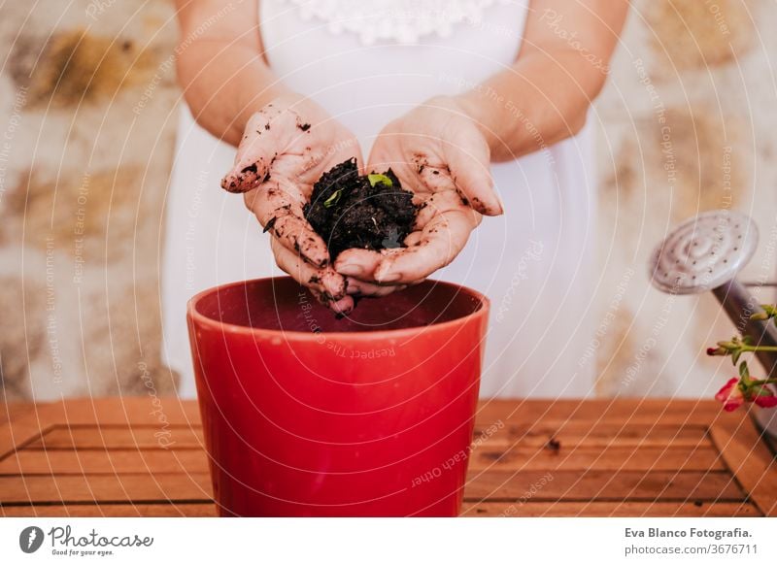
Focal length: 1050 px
the red flower pot maximum length - 17 cm
